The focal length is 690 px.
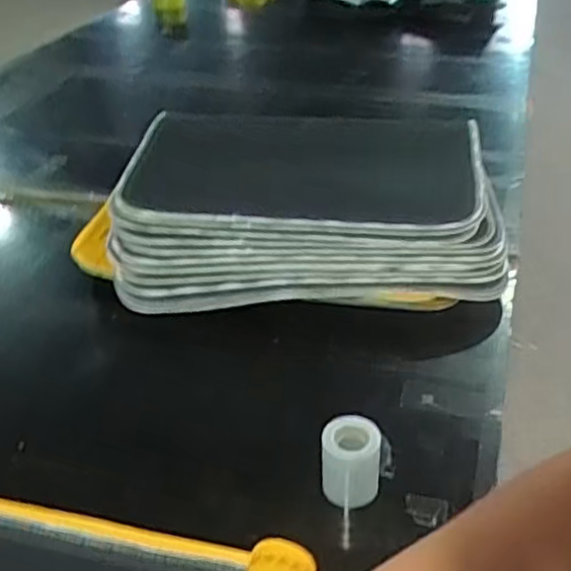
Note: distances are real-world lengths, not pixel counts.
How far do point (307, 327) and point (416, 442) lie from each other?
202 mm

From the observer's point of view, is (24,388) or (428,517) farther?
(24,388)

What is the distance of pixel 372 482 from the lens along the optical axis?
605 mm

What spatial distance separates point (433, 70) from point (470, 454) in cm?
133.8

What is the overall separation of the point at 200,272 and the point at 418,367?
297 millimetres

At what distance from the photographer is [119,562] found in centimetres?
52.0

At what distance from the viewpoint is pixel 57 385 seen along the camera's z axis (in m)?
0.79

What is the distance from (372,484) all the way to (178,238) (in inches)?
17.39

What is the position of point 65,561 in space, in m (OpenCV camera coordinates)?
(-0.167, 0.209, 0.522)

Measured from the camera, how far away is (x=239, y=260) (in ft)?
2.88

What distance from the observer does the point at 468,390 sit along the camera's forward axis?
750 millimetres

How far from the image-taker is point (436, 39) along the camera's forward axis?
80.76 inches

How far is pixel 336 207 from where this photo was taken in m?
1.07

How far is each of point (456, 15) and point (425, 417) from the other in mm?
1779

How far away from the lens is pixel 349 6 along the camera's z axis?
2.52 metres

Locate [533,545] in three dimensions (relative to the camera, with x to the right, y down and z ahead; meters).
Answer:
(0.138, 0.145, 0.376)

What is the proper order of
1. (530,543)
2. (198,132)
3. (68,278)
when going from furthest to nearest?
(198,132) > (68,278) > (530,543)

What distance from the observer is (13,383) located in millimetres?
784

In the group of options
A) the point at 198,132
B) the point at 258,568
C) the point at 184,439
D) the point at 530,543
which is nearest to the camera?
the point at 530,543

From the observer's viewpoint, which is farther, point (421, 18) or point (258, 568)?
point (421, 18)

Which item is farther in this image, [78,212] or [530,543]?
[78,212]

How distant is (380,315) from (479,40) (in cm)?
134.0

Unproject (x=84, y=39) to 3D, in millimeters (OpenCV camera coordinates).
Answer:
(-677, -830, 2395)
